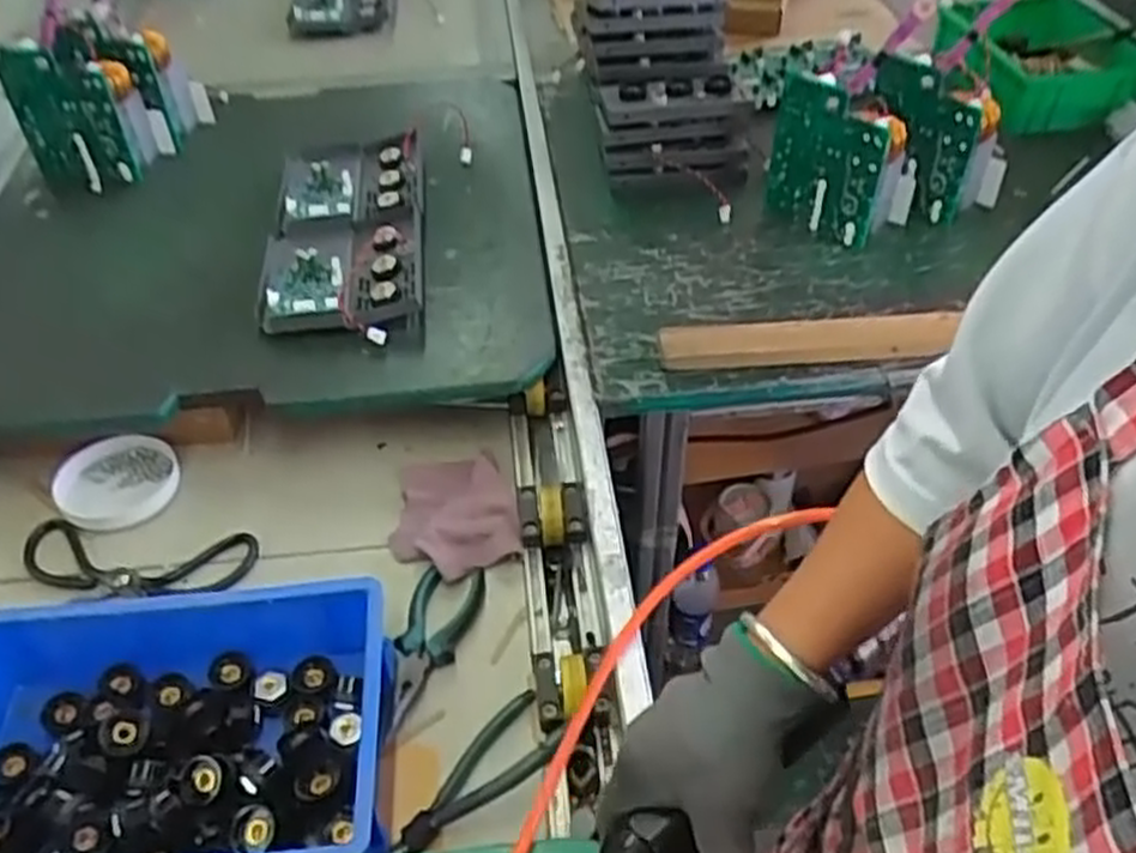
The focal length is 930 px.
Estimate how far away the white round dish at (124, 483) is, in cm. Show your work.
Edge pixels: (50, 483), (179, 483)
True span ≈ 11.4 cm
Apparent span = 179 - 50 = 129 px
Distance = focal length * true span / apparent span = 930 * 11.4 / 129 = 82.2 cm
